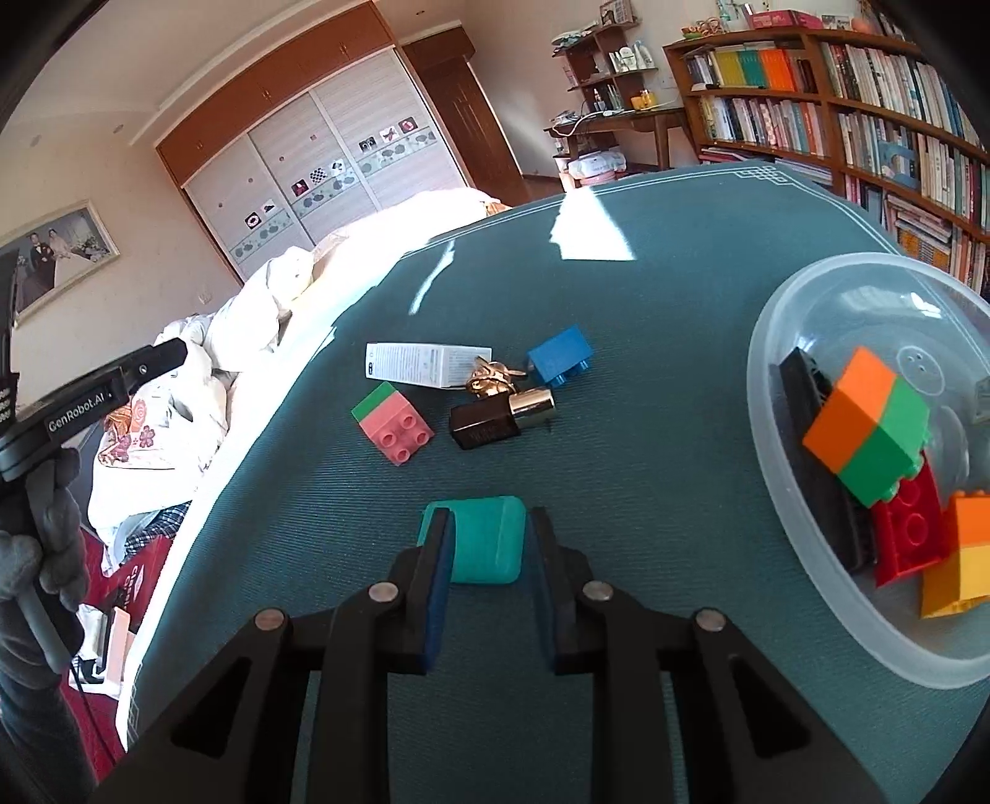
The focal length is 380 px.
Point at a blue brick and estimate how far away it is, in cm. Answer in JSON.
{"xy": [560, 355], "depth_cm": 19.2}
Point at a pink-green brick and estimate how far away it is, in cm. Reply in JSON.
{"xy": [392, 424], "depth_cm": 20.9}
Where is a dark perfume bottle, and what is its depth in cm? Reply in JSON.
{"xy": [498, 417], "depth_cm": 19.6}
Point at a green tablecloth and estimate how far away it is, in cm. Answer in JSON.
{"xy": [619, 433], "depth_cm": 17.5}
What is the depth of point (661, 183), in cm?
38.0
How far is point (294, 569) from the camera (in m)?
0.201
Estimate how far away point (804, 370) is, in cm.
12.1
